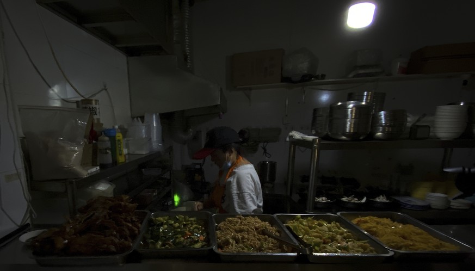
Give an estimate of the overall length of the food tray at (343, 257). 40.8cm
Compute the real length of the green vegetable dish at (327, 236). 36.5cm
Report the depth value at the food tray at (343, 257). 70.1cm
